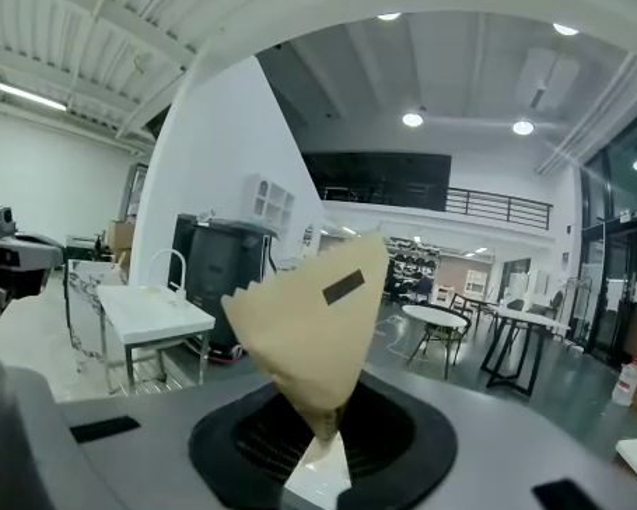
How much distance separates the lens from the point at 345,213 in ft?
23.33

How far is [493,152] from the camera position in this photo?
4894 mm

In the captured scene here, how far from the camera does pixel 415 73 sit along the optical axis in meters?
4.41

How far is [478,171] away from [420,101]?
2782mm

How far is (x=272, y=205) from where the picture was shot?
11.053 ft

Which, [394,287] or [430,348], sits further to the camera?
[394,287]

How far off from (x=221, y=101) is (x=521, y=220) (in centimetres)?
755.1

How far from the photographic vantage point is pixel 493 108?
404.3cm

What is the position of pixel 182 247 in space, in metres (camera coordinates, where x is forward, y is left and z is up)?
(1.740, 1.223, 0.070)

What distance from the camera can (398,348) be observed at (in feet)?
7.79

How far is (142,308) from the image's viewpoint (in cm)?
96.3

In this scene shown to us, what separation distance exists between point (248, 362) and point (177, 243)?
121.3 centimetres

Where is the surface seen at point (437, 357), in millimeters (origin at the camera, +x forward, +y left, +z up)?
(2158, -1411, -1241)

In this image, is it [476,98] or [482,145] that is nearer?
[476,98]

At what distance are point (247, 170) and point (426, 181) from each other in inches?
233.67

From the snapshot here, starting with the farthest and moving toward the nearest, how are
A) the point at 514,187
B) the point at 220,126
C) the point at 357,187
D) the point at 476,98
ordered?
the point at 357,187
the point at 514,187
the point at 476,98
the point at 220,126

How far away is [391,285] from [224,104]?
5.50 metres

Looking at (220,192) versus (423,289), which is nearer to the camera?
(220,192)

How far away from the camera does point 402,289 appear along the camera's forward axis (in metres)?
5.86

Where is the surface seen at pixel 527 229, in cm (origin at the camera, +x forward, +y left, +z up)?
(430.6, -576.9, 73.7)

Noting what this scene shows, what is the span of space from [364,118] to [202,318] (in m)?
8.06

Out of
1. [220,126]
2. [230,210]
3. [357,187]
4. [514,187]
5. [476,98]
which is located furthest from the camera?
[357,187]

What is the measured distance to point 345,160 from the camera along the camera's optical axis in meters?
7.96
